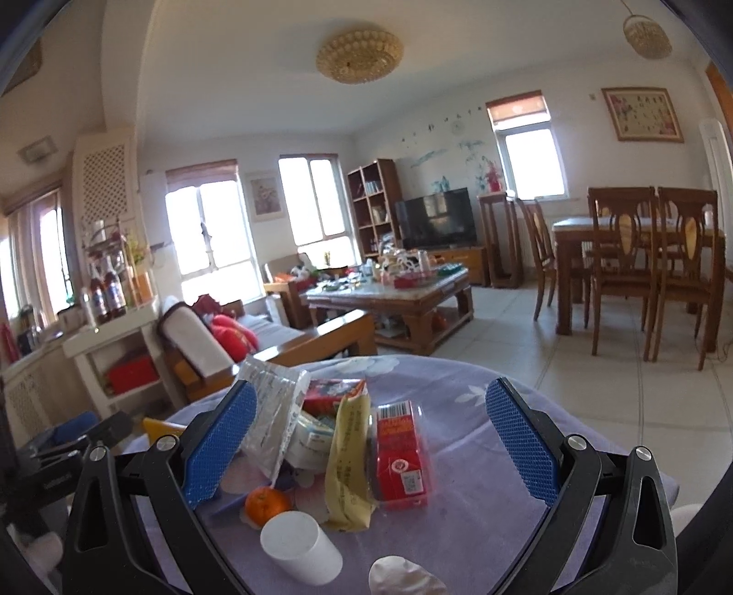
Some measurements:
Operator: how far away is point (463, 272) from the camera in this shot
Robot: Approximately 2.19 m.
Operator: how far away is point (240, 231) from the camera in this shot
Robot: Approximately 3.36 m.
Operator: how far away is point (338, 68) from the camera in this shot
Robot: Approximately 1.88 m.
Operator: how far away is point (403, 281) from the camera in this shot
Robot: Approximately 2.06 m.
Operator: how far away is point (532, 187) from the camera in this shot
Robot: Approximately 2.85 m.
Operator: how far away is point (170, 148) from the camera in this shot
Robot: Approximately 2.51 m.
